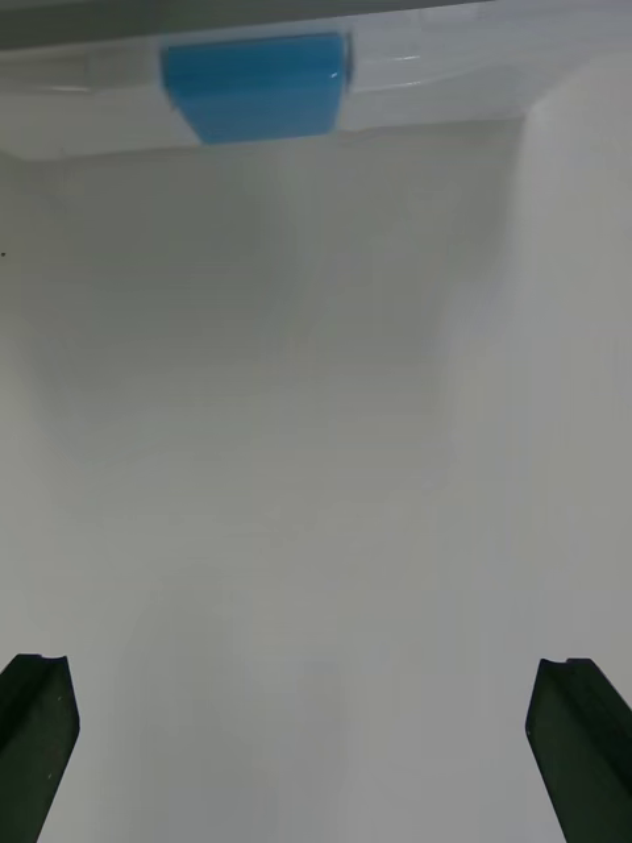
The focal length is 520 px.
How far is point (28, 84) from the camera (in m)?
0.140
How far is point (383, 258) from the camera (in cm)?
24.2
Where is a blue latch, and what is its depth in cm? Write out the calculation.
Position in the image: (257, 81)
Edge pixels: (169, 96), (346, 82)
Size in the image = sqrt((346 - 169)**2 + (96 - 82)**2) = 178 px
Physical size ~ 4.9 cm
Distance = focal length * physical size / size in the image = 520 * 4.9 / 178 = 14.3 cm
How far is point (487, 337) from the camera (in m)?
0.249
